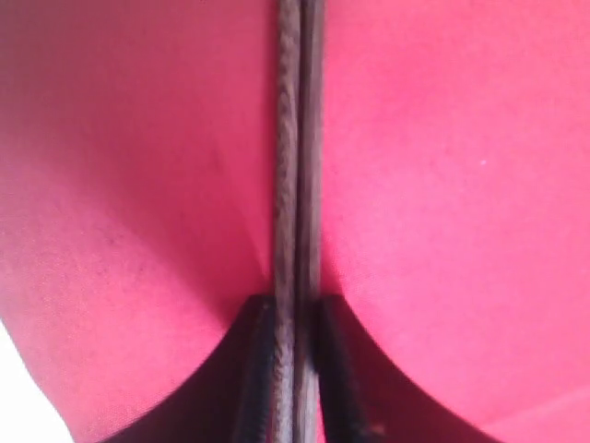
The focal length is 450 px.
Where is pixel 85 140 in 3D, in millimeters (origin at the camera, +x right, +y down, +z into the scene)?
(-52, -16, 115)

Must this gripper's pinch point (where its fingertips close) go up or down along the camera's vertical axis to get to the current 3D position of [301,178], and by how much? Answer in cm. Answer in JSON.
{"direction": "up", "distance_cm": 3.9}

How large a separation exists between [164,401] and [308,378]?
0.066m

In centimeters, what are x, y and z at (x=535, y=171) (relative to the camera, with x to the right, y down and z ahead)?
(6.6, -0.9, 12.5)

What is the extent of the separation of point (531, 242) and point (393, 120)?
0.054 m

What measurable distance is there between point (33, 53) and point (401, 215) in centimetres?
10.1

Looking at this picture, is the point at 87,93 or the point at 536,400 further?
the point at 536,400

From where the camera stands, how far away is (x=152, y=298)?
0.126m

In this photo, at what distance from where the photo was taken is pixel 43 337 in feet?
0.414

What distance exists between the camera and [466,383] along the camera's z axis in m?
0.138

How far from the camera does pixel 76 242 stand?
0.396ft

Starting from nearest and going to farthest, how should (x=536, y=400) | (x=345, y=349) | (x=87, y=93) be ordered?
(x=345, y=349), (x=87, y=93), (x=536, y=400)

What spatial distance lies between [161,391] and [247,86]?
0.091 m

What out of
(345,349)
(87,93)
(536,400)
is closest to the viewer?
(345,349)

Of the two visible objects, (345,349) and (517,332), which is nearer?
(345,349)

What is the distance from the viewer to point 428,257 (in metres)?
0.128

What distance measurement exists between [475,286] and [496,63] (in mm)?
61

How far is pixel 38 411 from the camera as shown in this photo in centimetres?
13.1

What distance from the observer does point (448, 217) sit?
0.414 ft

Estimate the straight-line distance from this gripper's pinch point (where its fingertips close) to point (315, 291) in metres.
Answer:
0.012

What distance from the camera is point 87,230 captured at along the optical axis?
0.395ft

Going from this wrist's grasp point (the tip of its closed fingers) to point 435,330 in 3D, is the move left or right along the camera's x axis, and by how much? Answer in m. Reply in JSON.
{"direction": "right", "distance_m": 0.042}

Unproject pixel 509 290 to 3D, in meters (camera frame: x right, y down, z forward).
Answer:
(0.063, 0.025, 0.133)

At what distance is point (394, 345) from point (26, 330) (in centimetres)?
10.3

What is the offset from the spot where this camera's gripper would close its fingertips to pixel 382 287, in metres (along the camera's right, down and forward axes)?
(0.026, -0.008, 0.009)

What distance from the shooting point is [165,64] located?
0.112 meters
